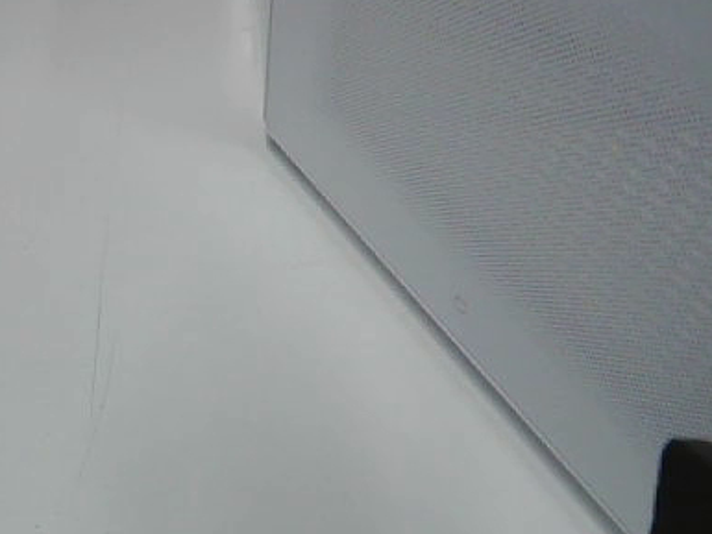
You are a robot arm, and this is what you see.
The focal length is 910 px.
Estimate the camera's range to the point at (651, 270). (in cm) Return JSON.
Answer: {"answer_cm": 28.2}
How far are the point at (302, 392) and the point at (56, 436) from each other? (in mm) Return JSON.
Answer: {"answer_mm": 101}
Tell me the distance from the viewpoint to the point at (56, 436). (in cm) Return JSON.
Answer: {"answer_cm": 35.7}
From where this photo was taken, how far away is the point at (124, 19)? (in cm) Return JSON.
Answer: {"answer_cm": 55.0}
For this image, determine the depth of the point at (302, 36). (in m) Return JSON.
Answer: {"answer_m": 0.414}
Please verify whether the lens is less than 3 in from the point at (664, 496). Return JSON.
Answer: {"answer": false}
